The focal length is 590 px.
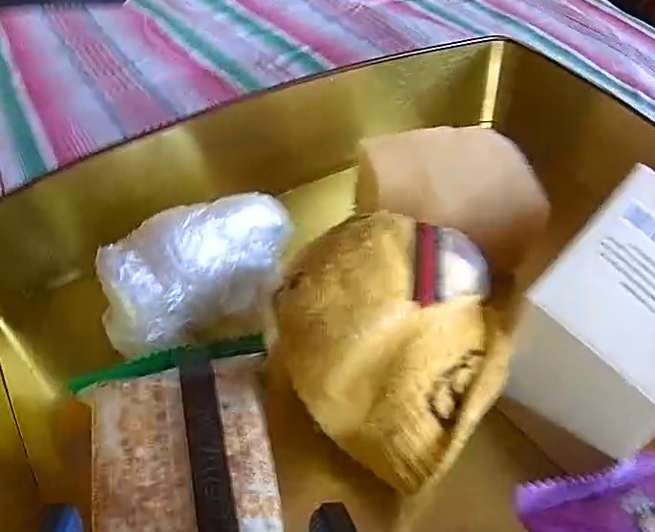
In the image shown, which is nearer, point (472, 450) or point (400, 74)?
point (472, 450)

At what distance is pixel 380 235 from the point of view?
0.159 metres

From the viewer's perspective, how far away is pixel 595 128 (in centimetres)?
25.3

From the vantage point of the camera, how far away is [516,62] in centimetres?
27.7

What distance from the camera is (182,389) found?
158 mm

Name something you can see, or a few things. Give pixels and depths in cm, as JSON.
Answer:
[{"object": "gold tin", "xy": [570, 85], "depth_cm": 25.6}, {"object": "white box", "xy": [627, 305], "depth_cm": 15.2}]

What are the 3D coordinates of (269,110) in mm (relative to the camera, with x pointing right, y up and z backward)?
(-21, 63, -230)

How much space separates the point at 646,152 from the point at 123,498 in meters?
0.246

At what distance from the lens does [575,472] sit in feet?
0.543

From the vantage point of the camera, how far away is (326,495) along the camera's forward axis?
16.6 cm

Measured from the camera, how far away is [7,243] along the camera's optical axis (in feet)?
0.631

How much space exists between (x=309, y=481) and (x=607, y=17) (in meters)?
0.480

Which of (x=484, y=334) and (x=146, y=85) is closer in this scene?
(x=484, y=334)

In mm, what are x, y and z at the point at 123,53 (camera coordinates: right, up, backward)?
(-137, 156, -383)

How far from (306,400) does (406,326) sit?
3.4cm

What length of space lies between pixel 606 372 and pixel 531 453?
0.165 feet

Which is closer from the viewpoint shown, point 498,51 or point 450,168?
point 450,168

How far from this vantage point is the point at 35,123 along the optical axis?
0.320 meters
